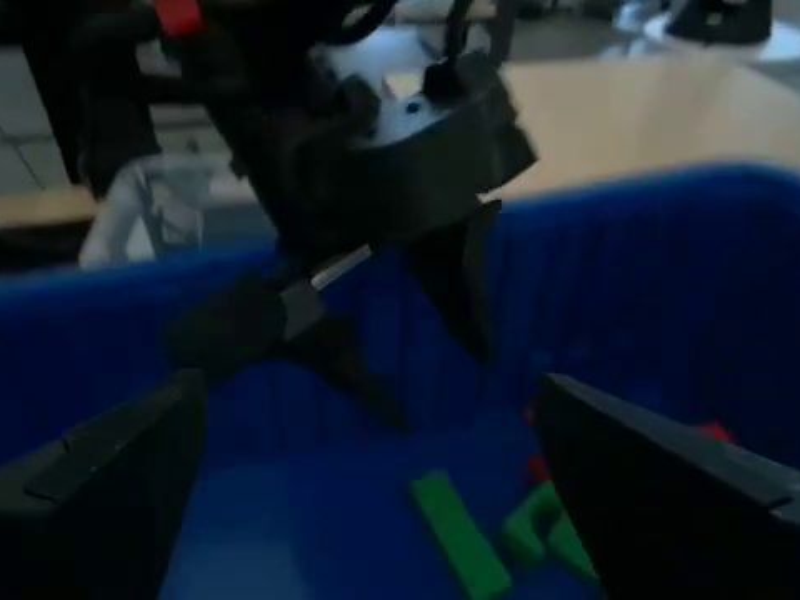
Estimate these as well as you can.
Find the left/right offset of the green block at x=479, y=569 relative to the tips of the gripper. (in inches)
Right 3.6 in

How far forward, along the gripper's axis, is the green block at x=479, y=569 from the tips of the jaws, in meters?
0.172 m

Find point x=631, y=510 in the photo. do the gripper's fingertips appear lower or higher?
Higher

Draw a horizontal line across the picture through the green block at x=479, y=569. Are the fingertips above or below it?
Above

